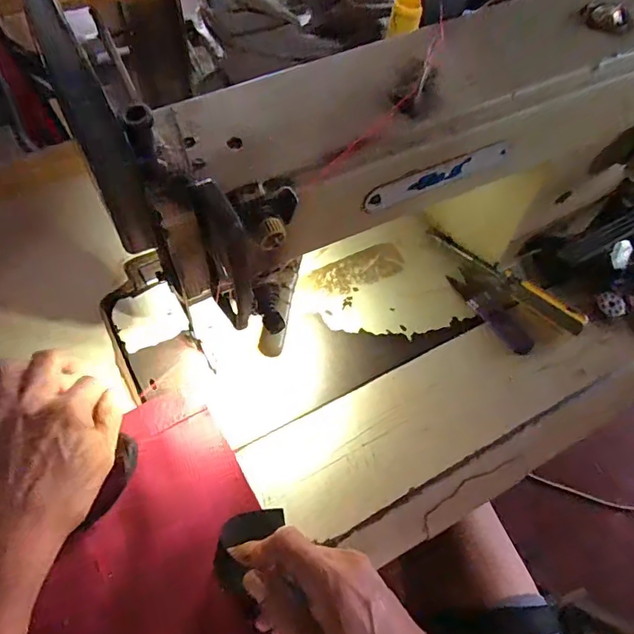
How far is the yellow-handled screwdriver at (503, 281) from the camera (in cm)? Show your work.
Edges: (427, 231), (583, 328)
Real span across the line of sight: about 17.5 cm
Apparent span = sqrt((583 - 427)^2 + (328 - 231)^2) = 184 px
Focal length: about 490 px
Depth = focal length * real span / apparent span = 490 * 17.5 / 184 = 46.6 cm
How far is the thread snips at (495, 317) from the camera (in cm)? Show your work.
Edges: (460, 270), (533, 347)
Real span across the line of sight: about 9.9 cm
Apparent span = sqrt((533 - 460)^2 + (347 - 270)^2) = 106 px
Depth = focal length * real span / apparent span = 490 * 9.9 / 106 = 45.8 cm
